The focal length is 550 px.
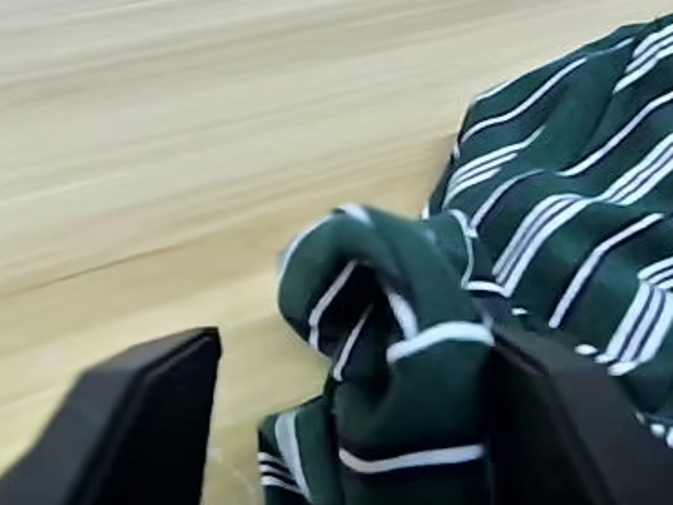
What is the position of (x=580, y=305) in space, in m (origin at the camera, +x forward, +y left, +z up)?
(0.158, -0.067, -0.015)

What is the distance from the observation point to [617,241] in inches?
6.77

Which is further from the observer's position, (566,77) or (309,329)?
(566,77)

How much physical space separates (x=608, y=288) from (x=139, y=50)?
26.0 cm

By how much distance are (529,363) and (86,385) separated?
58 millimetres

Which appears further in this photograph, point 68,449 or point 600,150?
point 600,150

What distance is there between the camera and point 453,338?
7.7cm

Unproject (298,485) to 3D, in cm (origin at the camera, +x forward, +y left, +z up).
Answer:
(12.2, 0.9, -5.4)

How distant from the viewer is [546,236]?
6.82 inches

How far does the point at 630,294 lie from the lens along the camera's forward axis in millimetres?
157

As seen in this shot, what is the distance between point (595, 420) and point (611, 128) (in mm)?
191

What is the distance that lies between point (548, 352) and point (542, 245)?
4.05 inches

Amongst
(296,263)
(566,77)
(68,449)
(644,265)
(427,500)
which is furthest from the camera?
(566,77)

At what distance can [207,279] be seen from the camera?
0.18 m

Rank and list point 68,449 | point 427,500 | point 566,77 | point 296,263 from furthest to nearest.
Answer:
point 566,77
point 296,263
point 427,500
point 68,449

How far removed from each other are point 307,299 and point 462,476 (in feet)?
0.14

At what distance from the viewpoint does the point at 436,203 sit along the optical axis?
210mm

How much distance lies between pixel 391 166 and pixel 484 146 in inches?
1.42

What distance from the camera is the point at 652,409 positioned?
142mm

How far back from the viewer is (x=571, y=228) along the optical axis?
17.4cm

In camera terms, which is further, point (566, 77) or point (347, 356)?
point (566, 77)

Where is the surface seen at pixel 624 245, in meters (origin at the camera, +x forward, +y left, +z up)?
(0.171, -0.085, 0.001)

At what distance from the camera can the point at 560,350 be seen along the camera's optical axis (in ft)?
0.25
